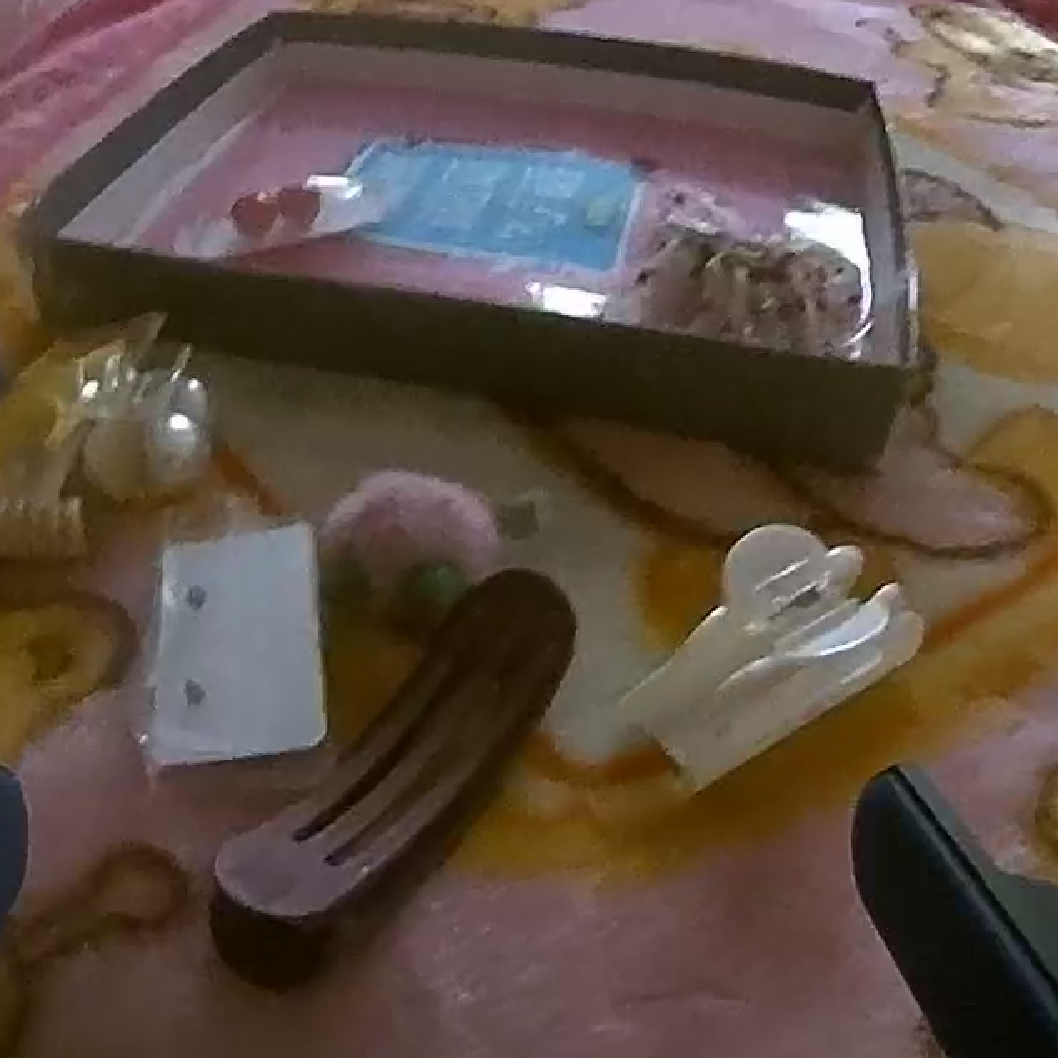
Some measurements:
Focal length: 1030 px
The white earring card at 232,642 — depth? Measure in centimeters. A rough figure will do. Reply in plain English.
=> From where the picture was taken, the white earring card at 232,642 is about 23 centimeters away.
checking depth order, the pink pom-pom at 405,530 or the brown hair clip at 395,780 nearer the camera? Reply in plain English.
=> Of the brown hair clip at 395,780 and the pink pom-pom at 405,530, the one nearer the lens is the brown hair clip.
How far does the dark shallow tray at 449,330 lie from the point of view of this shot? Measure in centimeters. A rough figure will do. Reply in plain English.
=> The dark shallow tray at 449,330 has a depth from the camera of 30 centimeters.
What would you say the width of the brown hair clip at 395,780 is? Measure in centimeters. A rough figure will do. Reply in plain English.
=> The brown hair clip at 395,780 is roughly 3 centimeters across.
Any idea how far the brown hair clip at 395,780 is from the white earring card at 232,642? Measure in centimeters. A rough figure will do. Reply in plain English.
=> The distance separating the brown hair clip at 395,780 and the white earring card at 232,642 is roughly 5 centimeters.
